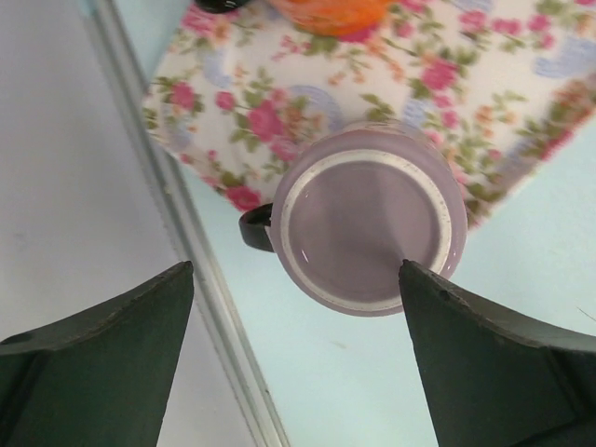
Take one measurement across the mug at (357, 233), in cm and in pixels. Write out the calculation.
True size ≈ 8.0 cm
Edges: (304, 292), (435, 149)
Size in pixels = √((435 - 304)² + (292 - 149)²) = 194 px
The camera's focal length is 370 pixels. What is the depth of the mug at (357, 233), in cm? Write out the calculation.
Depth = focal length × true size / size in pixels = 370 × 8.0 / 194 = 15.3 cm
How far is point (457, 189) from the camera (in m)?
0.140
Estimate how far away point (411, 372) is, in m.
0.263
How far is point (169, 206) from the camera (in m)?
0.333
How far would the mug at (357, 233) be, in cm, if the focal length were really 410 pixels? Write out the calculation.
Depth = focal length × true size / size in pixels = 410 × 8.0 / 194 = 16.9 cm
